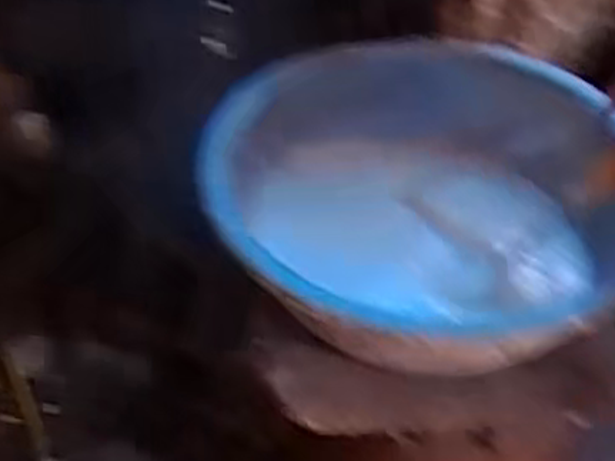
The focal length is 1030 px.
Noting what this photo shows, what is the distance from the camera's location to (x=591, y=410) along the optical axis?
118.3cm

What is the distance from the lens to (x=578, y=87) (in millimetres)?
1317

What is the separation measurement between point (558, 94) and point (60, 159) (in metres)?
0.938

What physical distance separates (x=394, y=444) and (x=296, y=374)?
14.5cm

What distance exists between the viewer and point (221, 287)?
5.388 feet

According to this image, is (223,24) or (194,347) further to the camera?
(223,24)

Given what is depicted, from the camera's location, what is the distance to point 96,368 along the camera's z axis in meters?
1.796

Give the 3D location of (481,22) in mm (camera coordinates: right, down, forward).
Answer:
(278, -332, 1629)

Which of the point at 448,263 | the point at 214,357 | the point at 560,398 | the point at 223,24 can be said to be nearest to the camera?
the point at 560,398

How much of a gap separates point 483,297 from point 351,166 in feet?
0.898

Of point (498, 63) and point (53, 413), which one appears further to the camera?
point (53, 413)

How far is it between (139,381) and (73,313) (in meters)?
0.171

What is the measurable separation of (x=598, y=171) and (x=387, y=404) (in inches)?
14.45

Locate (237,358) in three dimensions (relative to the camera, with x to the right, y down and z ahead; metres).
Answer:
(-0.113, 0.208, 1.672)

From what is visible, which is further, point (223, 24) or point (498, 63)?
point (223, 24)

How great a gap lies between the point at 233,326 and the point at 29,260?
1.366 ft

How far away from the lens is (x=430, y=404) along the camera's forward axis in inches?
44.58

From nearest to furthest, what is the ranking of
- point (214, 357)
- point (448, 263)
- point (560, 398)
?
point (560, 398) → point (448, 263) → point (214, 357)

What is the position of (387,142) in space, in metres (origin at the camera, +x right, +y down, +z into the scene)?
(0.114, -0.126, 1.466)

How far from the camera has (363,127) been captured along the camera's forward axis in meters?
1.469

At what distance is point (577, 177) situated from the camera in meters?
1.230

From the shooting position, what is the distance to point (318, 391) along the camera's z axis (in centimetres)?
120.0

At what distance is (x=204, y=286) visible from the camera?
5.481 feet
